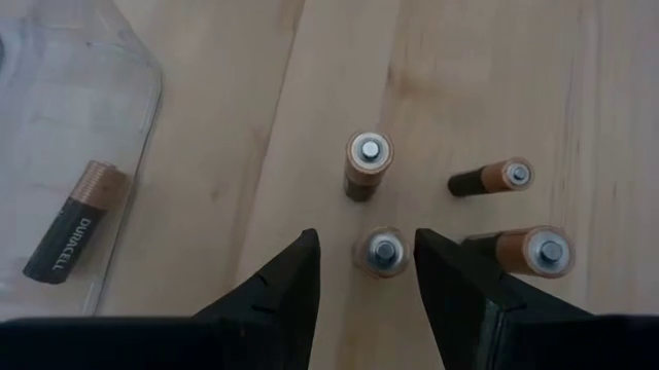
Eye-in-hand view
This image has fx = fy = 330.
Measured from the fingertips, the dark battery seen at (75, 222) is 0.112 meters away.
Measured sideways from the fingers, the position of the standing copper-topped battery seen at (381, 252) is 0.003 meters to the right.
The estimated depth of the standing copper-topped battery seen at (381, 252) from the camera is 0.088 meters.
